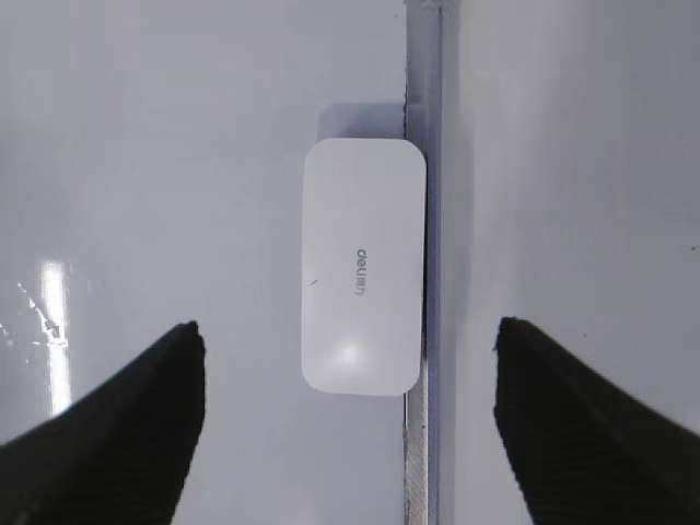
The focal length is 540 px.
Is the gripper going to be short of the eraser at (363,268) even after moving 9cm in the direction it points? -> yes
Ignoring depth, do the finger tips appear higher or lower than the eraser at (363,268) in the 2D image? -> lower
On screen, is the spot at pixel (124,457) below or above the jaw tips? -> below
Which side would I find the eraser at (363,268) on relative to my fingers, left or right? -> right
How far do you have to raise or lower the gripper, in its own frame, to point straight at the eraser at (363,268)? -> down: 4.8cm
